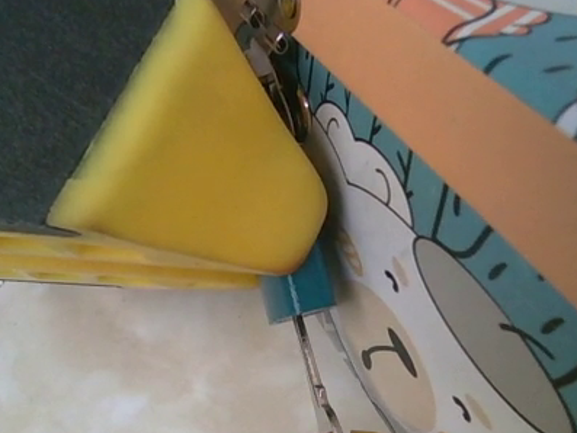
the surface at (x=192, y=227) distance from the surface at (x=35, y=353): 0.129 m
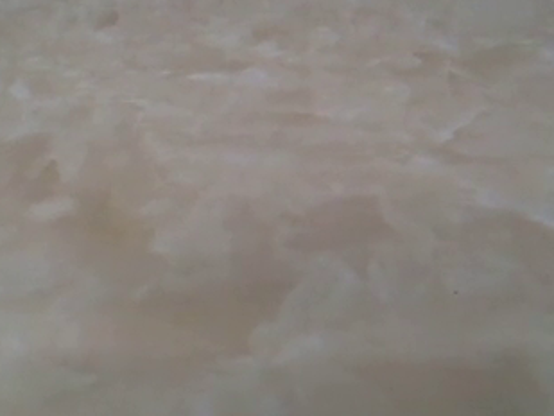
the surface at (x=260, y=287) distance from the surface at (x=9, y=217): 0.097 m
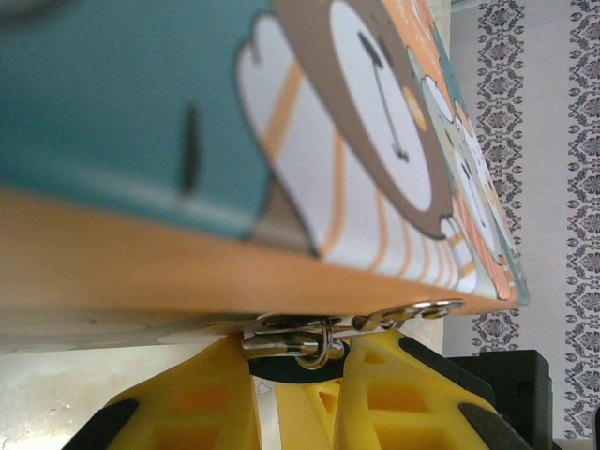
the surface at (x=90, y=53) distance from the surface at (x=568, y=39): 0.771 m
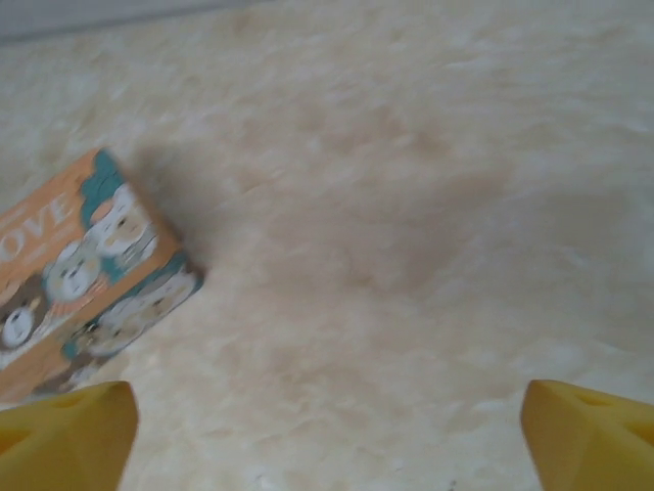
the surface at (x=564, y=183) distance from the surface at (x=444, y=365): 0.165 m
